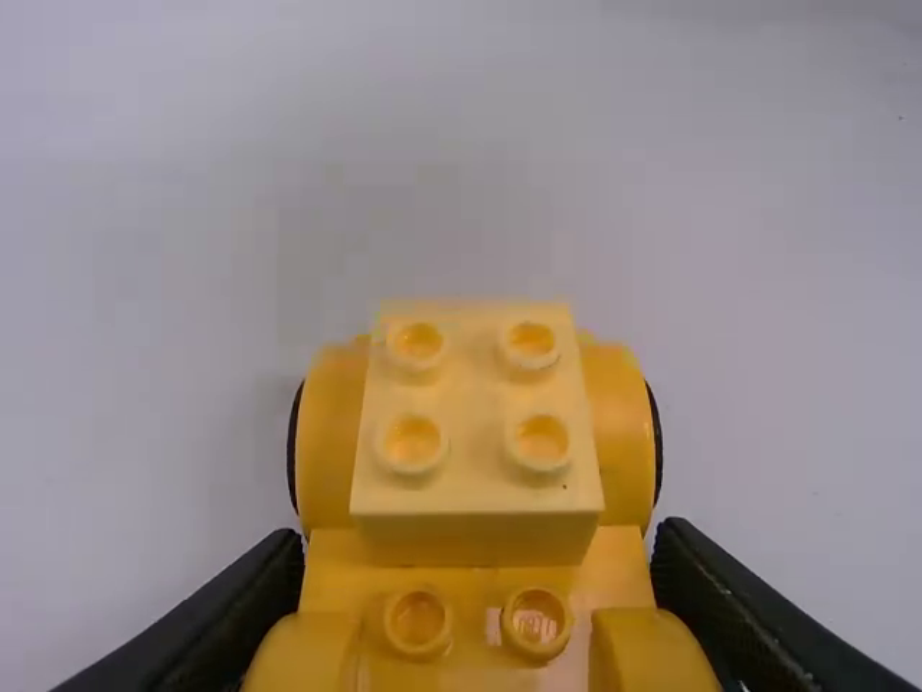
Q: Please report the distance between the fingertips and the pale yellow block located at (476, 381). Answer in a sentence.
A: From the fingertips, the distance to the pale yellow block located at (476, 381) comes to 1.3 inches.
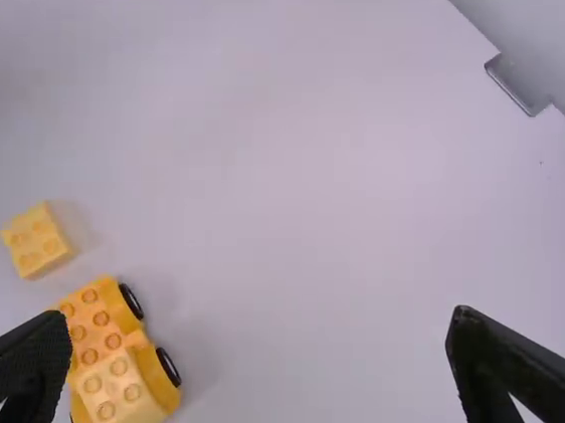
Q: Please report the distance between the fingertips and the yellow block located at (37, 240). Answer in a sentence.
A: From the fingertips, the distance to the yellow block located at (37, 240) comes to 8.6 inches.
